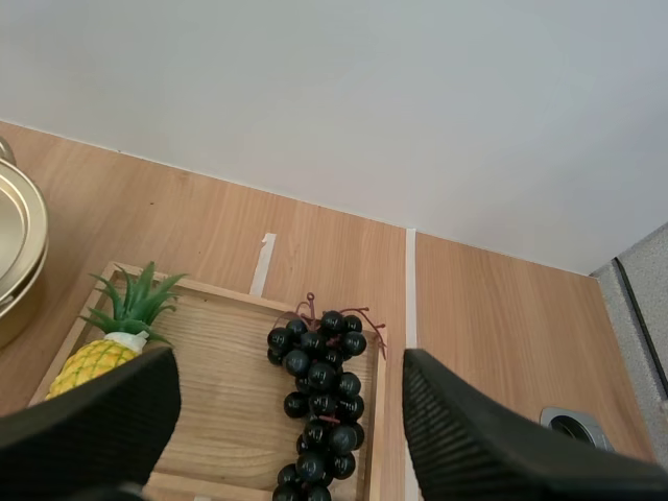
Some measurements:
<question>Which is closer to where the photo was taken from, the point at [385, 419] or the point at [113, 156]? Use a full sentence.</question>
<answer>Looking at the point at [385, 419] and the point at [113, 156], the camera sits closer to the point at [385, 419].</answer>
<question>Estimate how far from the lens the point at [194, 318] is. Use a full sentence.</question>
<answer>The point at [194, 318] sits 36 centimetres from the camera.</answer>
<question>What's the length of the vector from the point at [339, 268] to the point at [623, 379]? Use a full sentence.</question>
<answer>Between the point at [339, 268] and the point at [623, 379], the distance is 35 centimetres.</answer>
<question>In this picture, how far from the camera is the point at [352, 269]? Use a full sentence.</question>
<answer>The range from the camera to the point at [352, 269] is 45 centimetres.</answer>
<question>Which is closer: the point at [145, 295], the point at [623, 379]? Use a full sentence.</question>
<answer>Of the point at [623, 379] and the point at [145, 295], the one nearer the lens is the point at [145, 295].</answer>
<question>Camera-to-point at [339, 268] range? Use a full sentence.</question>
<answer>The camera is separated from the point at [339, 268] by 45 centimetres.</answer>
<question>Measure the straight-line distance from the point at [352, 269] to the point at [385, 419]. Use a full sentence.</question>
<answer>The estimated distance from the point at [385, 419] to the point at [352, 269] is 16 centimetres.</answer>
